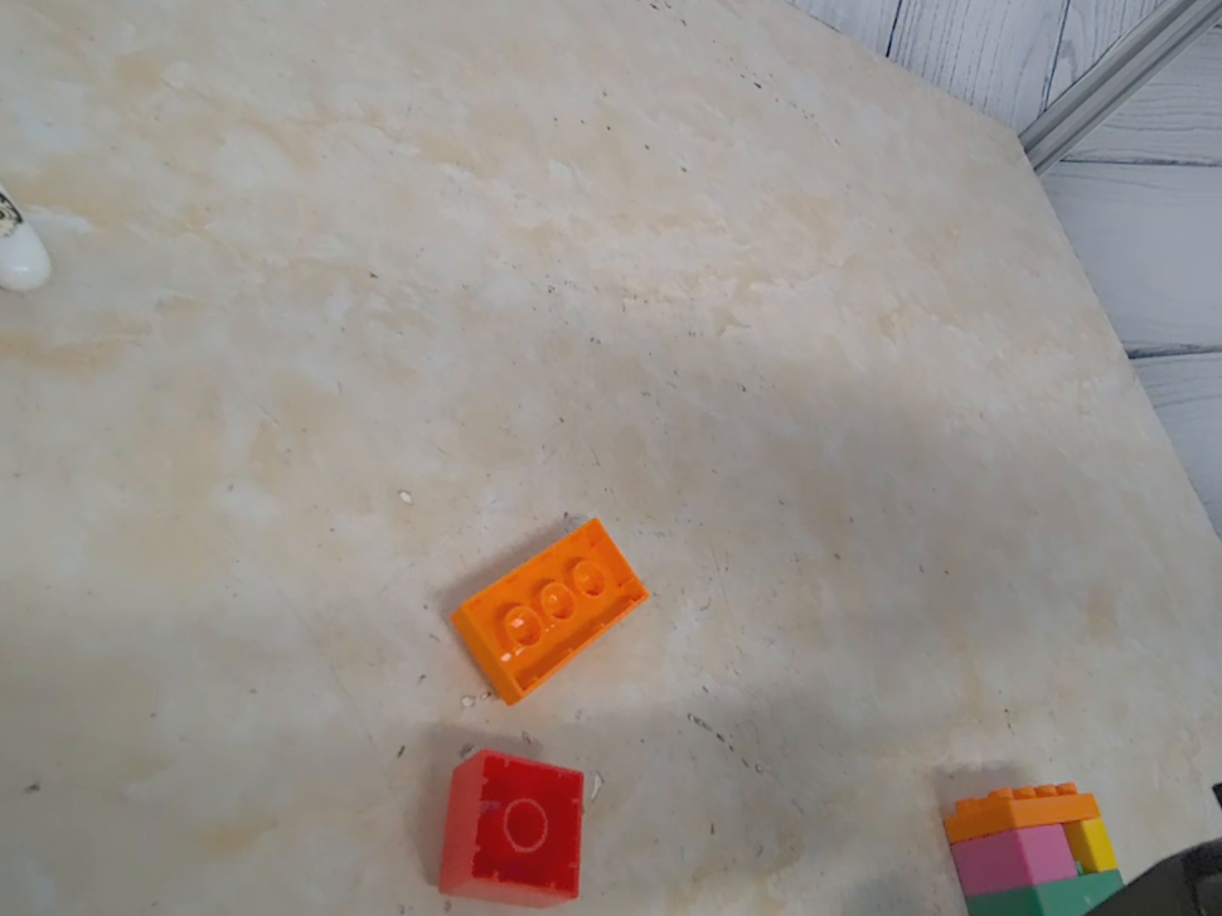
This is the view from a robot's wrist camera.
Prompt: How wide must the gripper open to fit around the orange brick seen at (558, 602)? Report lengths in millimetres. Tell me briefly.
Response: 31 mm, roughly.

Prompt: Do you know how wide the small red lego brick seen at (517, 801) is? Report lengths in millimetres. Tell me briefly.
Response: The small red lego brick seen at (517, 801): about 36 mm.

Prompt: Which is nearer to us in this shot, the small red lego brick seen at (517, 801) or the orange brick seen at (558, 602)? Tell me briefly.
Response: That would be the small red lego brick.

Prompt: Distance from the small red lego brick seen at (517, 801) to the orange brick seen at (558, 602)? Report lengths in millimetres. Tell me briefly.
Response: 66 mm or so.

